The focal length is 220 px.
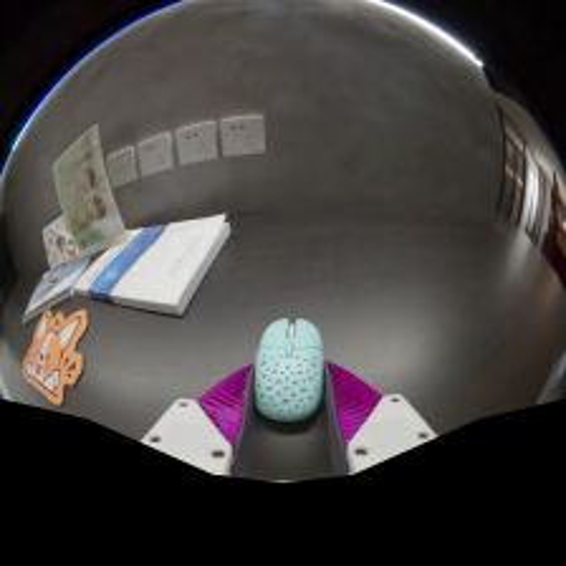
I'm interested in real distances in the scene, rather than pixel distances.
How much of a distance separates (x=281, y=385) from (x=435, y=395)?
0.168 m

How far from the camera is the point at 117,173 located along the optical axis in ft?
1.205

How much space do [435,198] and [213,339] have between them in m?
0.667

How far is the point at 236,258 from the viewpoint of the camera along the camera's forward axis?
0.360m

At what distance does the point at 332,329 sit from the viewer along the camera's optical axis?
0.797ft

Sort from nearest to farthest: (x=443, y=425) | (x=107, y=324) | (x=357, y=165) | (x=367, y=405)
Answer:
(x=367, y=405) < (x=443, y=425) < (x=107, y=324) < (x=357, y=165)

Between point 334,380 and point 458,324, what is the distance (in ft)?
0.743

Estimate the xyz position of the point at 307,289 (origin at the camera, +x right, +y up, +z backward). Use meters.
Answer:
(0.032, -0.009, -0.296)

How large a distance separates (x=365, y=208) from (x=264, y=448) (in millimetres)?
545

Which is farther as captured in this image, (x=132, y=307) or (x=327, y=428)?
(x=132, y=307)

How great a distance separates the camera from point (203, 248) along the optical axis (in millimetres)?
337

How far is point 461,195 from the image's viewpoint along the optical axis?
487mm

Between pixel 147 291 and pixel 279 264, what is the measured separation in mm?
203

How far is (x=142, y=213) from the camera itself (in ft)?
1.485

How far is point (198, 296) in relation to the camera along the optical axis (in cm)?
29.1

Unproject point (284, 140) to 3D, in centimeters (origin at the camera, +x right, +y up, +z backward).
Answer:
(0.2, 30.1, -39.9)

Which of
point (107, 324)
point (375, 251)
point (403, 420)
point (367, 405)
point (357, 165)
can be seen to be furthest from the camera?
point (357, 165)

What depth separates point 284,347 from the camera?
0.156 metres

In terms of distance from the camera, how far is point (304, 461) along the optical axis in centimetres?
13.4

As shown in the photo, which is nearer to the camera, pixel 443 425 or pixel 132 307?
pixel 443 425

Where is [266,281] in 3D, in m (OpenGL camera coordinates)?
(-0.024, 0.001, -0.311)

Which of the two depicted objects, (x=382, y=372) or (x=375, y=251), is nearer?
(x=382, y=372)

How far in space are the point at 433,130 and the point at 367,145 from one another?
9.06 inches
